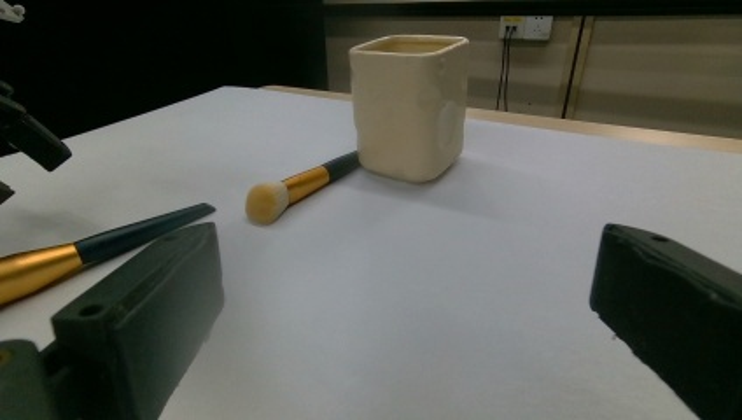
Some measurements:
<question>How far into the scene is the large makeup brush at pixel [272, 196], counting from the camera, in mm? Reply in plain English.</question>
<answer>The large makeup brush at pixel [272, 196] has a depth from the camera of 289 mm.</answer>
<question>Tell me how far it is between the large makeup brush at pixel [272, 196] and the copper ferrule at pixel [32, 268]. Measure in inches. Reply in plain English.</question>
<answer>A straight line from the large makeup brush at pixel [272, 196] to the copper ferrule at pixel [32, 268] would be 6.1 in long.</answer>
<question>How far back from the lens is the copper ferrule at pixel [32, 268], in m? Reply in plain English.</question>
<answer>The camera sees the copper ferrule at pixel [32, 268] at a depth of 0.236 m.</answer>
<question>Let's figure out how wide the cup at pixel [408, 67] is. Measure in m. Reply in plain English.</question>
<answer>To fit around the cup at pixel [408, 67], the fingers should spread 0.094 m.</answer>
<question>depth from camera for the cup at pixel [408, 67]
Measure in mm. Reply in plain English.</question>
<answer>Relative to the camera, the cup at pixel [408, 67] sits at a depth of 275 mm.</answer>
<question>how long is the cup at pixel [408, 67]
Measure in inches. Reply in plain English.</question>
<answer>The object referred to as the cup at pixel [408, 67] is roughly 5.3 in long.</answer>
